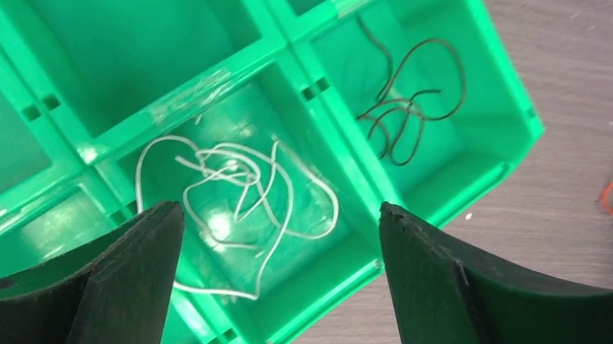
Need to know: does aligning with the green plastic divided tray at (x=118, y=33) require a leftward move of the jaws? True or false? True.
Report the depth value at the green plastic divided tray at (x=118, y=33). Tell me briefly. 0.266 metres or so.
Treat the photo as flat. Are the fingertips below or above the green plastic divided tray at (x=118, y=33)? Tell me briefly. The fingertips appear below the green plastic divided tray at (x=118, y=33) in the photo.
